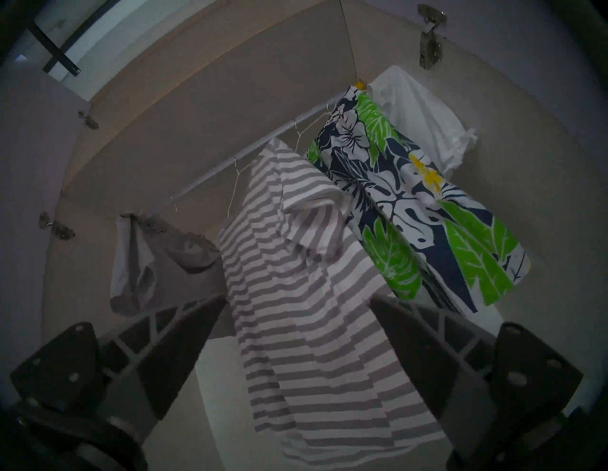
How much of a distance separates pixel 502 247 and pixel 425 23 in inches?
14.40

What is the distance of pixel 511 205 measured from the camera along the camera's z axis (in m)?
0.35

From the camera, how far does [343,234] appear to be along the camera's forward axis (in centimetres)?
36.8

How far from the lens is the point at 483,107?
11.99 inches

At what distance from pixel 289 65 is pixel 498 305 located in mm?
848

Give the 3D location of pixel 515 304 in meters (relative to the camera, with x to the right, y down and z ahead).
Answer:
(0.507, 0.171, 0.455)

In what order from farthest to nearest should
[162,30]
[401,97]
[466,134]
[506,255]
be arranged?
[162,30] → [401,97] → [466,134] → [506,255]

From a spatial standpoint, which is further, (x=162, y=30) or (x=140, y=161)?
(x=162, y=30)

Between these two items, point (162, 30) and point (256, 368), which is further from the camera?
point (162, 30)

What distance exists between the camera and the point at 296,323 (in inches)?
16.08

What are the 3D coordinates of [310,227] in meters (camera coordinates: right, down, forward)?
(0.016, -0.009, 0.379)

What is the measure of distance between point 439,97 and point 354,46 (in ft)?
1.06

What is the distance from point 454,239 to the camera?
1.046ft

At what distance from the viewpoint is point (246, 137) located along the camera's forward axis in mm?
687

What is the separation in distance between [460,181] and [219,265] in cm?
68.8

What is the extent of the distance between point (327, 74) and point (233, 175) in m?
0.43

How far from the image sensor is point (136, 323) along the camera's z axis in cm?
7.2

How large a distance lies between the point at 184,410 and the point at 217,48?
134.9 centimetres

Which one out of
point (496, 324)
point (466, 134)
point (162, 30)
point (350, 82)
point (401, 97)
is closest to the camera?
point (466, 134)

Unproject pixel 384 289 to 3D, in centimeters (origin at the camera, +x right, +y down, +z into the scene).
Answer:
(11.6, 7.9, 31.4)

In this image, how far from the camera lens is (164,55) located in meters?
0.80

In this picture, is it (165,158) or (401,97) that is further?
(165,158)

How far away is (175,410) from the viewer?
1.967ft
